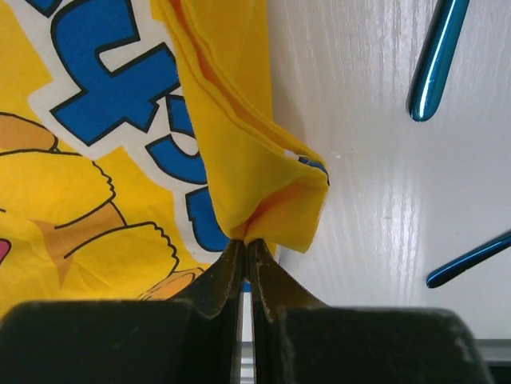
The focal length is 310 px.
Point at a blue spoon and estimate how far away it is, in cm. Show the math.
Location: (437, 54)
Edge pixels: (421, 54), (450, 62)
Size in pixels = sqrt((450 - 421)**2 + (62 - 54)**2) = 30 px
True size ~ 1.1 cm
Depth = focal length * true size / size in pixels = 310 * 1.1 / 30 = 11.4 cm
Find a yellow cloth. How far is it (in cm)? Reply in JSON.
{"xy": [107, 218], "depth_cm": 17.6}
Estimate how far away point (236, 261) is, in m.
0.105
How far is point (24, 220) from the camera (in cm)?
17.9
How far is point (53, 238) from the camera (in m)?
0.186
